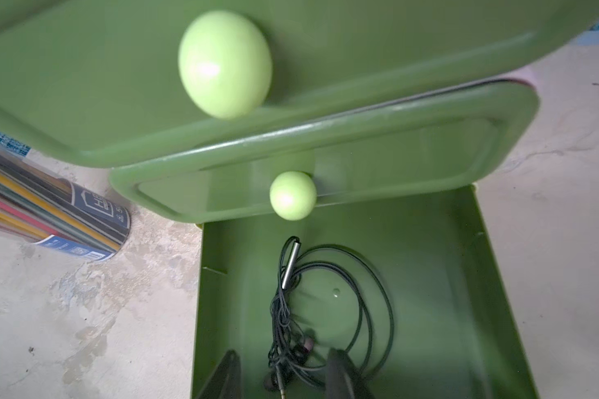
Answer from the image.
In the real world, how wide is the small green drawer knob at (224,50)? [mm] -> roughly 24 mm
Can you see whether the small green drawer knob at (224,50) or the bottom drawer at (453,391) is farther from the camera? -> The bottom drawer is the farther one.
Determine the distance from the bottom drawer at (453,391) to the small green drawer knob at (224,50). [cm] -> Looks like 23.0 cm.
